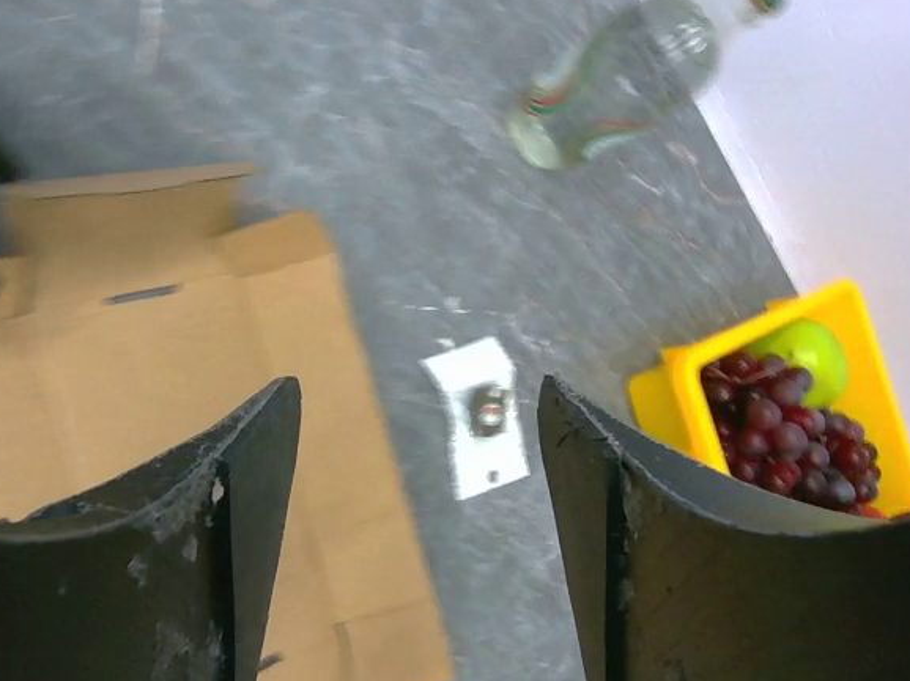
Q1. If you faced the camera, which of your ears, right or left, would be farther from the yellow fruit tray near (669, 403)?
A) left
B) right
A1. B) right

Q2. Bucketing x into two bins where bin 0 is the right half, which does the part of the cardboard near (140, 316) fall in, column 0 or column 1?
A) column 0
B) column 1
A2. B) column 1

